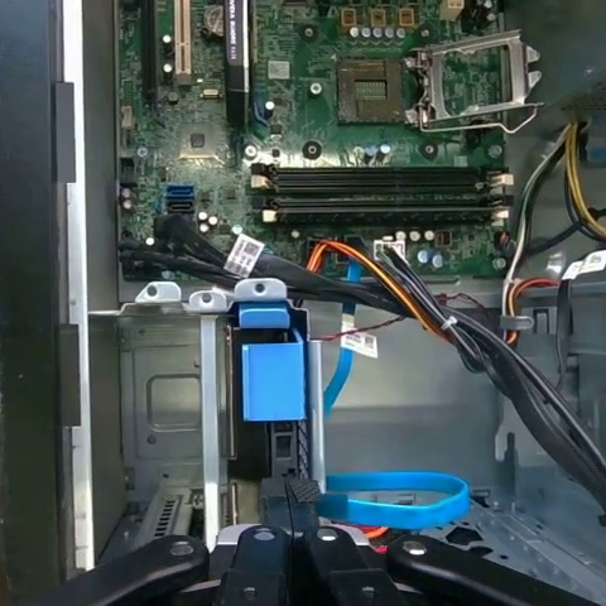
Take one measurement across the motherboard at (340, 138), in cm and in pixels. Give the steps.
Physical size ≈ 24.2 cm
Edge pixels: (119, 138), (503, 138)
Apparent size = 503 - 119 = 384 px
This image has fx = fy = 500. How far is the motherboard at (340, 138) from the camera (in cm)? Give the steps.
Depth = focal length · physical size / apparent size = 500 · 24.2 / 384 = 31.5 cm
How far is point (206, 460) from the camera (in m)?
0.170
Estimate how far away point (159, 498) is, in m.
0.306
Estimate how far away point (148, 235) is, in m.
0.304
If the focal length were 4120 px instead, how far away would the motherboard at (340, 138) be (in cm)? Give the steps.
Depth = focal length · physical size / apparent size = 4120 · 24.2 / 384 = 259.6 cm
